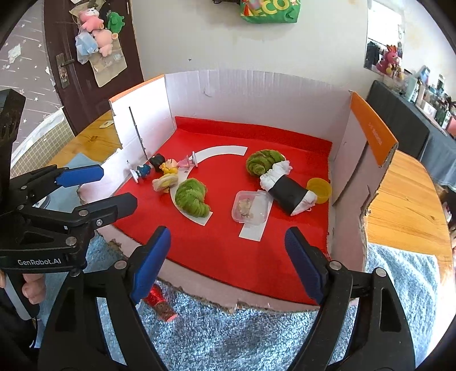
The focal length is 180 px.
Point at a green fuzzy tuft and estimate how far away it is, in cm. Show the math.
Position in the image: (190, 192)
Endpoints: (178, 187), (210, 208)
Apparent size = sqrt((210 - 178)**2 + (208 - 187)**2) = 38 px
Physical size ~ 3.8 cm
Depth = focal length * physical size / apparent size = 180 * 3.8 / 38 = 18.0 cm
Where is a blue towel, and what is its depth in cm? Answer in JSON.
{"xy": [201, 325], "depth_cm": 10.7}
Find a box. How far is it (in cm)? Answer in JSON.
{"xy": [306, 107], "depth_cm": 19.5}
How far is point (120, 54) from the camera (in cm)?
93.0
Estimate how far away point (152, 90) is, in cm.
22.2
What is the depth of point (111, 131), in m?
0.362
